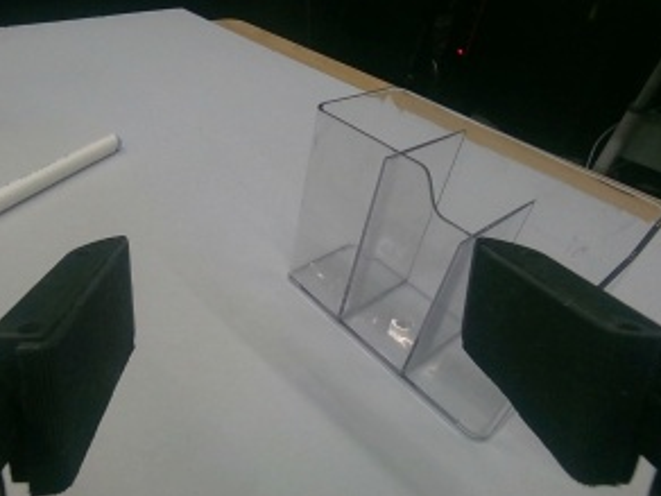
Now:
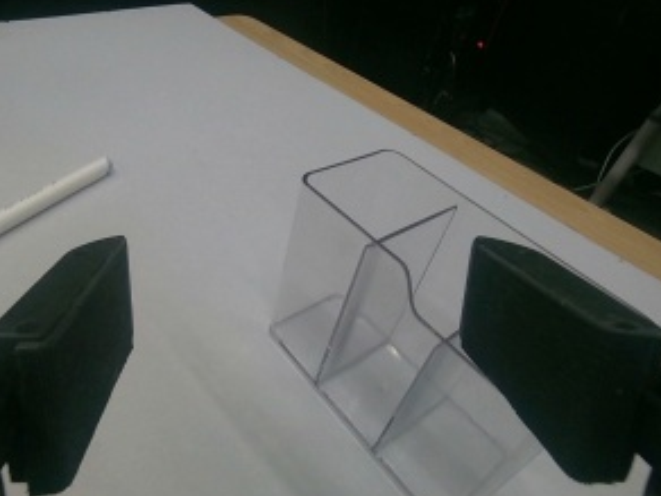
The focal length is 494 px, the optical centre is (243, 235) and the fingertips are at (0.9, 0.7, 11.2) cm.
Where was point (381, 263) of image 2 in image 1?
[402, 172]
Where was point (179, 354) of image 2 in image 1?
[203, 300]
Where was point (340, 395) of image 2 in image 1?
[364, 328]
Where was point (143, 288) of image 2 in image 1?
[161, 245]
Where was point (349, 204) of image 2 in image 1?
[368, 125]
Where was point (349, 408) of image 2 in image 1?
[374, 339]
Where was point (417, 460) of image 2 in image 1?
[446, 382]
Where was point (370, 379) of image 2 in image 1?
[391, 312]
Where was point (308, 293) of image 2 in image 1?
[324, 243]
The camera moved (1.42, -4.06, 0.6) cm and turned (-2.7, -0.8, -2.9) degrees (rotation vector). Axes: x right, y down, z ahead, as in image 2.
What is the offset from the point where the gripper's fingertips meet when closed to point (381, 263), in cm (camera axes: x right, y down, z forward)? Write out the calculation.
Match in image 1: (402, 172)
Lens distortion: small
Corrected for the turn = (402, 172) rotated by (2.7, 0.8, 2.9) degrees = (414, 156)
Disparity in y = 156 - 263 = -107 px
Pixels from centre = 156 - 235 = -79 px
Depth = (focal length * move down - pixels from centre * move ahead) / disparity = (494 * (-4.06) - (-79) * 0.6) / (-107) = (-2005.64 - (-47.4)) / (-107) = -1958.24 / (-107) = 18.3 cm
Right of the camera = (x - centre x) * depth / focal length = (381 - 243) * 18.3 / 494 = 5.1 cm
Down from the camera = (y - centre y) * depth / focal length = (263 - 235) * 18.3 / 494 = 1.0 cm
Offset = (right, down, depth) - fingertips = (5.1, 1.0, 18.3) - (0.9, 0.7, 11.2) = (4.2, 0.3, 7.1) cm
Between the fingers? no
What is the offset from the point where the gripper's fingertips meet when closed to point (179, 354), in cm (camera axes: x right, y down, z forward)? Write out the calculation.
Match in image 1: (203, 300)
Lens distortion: small
Corrected for the turn = (203, 300) rotated by (2.7, 0.8, 2.9) degrees = (207, 274)
Disparity in y = 274 - 354 = -80 px
Pixels from centre = 274 - 235 = 39 px
Depth = (focal length * move down - pixels from centre * move ahead) / disparity = (494 * (-4.06) - 39 * 0.6) / (-80) = (-2005.64 - 23.4) / (-80) = -2029.04 / (-80) = 25.4 cm
Right of the camera = (x - centre x) * depth / focal length = (179 - 243) * 25.4 / 494 = -3.3 cm
Down from the camera = (y - centre y) * depth / focal length = (354 - 235) * 25.4 / 494 = 6.1 cm
Offset = (right, down, depth) - fingertips = (-3.3, 6.1, 25.4) - (0.9, 0.7, 11.2) = (-4.2, 5.4, 14.2) cm
Between the fingers? no
